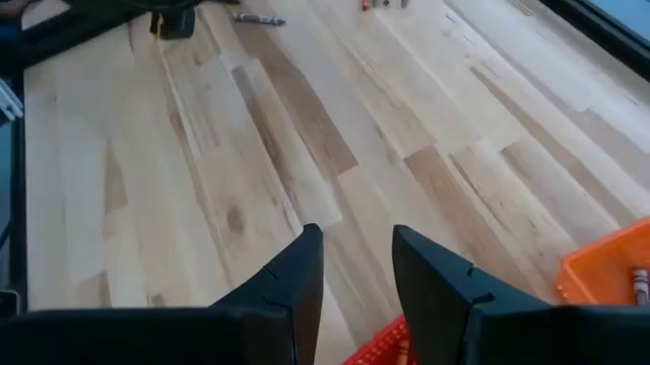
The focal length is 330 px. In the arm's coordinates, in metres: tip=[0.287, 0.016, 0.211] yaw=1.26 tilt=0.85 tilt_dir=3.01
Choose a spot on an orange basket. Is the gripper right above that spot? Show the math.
Orange basket: at (594, 280)
Going straight down, the gripper lands at: (392, 308)
Offset right in the image ≈ 0.176 m
Offset up in the image ≈ 0.019 m
Image right, in the arm's axes = (cos(yaw), sin(yaw)) = (cos(1.26), sin(1.26)) = (0.306, 0.952)
Image up, in the arm's axes = (-sin(yaw), cos(yaw)) = (-0.952, 0.306)
Move = offset right × image right + offset up × image up = 0.176 × (0.306, 0.952) + 0.019 × (-0.952, 0.306) = (0.036, 0.173) m
Goal = tip + move = (0.287, 0.016) + (0.036, 0.173) = (0.323, 0.189) m
Distance to move = √(0.036² + 0.173²) = 0.177 m
Lined up (within 0.02 m)? 0.177 ≥ 0.02, so no
